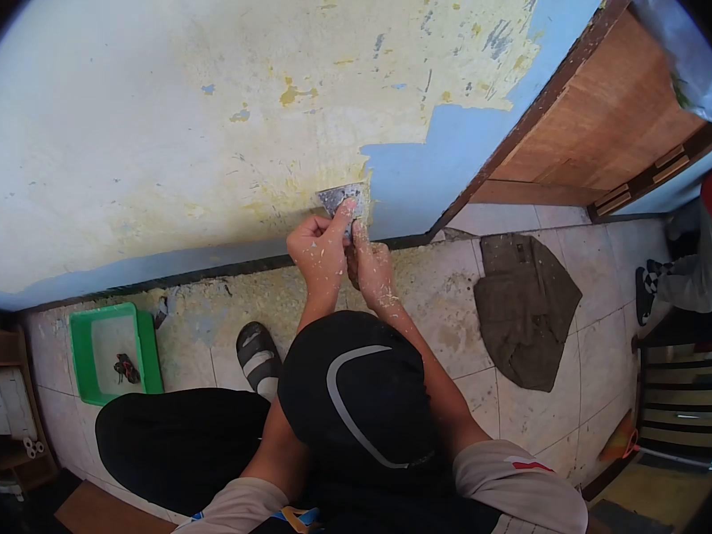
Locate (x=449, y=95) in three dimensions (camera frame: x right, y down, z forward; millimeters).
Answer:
(89, -164, 213)

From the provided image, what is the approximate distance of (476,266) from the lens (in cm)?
76.6

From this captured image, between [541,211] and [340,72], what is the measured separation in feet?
3.077

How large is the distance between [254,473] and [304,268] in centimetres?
28.7

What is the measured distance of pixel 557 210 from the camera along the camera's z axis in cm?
82.1

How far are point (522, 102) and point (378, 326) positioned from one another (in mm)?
288

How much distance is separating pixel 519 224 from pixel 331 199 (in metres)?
0.727

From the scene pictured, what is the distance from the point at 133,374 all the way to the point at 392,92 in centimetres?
96.0

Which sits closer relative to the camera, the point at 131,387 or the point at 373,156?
the point at 373,156

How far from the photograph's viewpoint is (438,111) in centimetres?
23.5

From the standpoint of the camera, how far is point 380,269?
0.396 meters

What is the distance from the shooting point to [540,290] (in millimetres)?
750

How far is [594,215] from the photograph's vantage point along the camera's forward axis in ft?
2.807

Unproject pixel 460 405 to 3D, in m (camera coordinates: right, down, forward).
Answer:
(0.164, 0.217, 0.369)

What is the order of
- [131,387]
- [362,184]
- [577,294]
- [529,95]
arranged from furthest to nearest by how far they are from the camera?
1. [577,294]
2. [131,387]
3. [362,184]
4. [529,95]

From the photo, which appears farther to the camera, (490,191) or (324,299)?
(490,191)

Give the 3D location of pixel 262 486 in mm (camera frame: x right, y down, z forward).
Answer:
(-105, 247, 220)

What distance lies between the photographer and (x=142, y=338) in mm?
561

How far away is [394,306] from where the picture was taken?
0.399m

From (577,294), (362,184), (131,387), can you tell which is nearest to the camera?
(362,184)

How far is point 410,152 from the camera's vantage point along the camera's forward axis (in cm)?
30.9

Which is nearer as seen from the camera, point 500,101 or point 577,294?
point 500,101

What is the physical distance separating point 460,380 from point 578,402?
59.1 centimetres
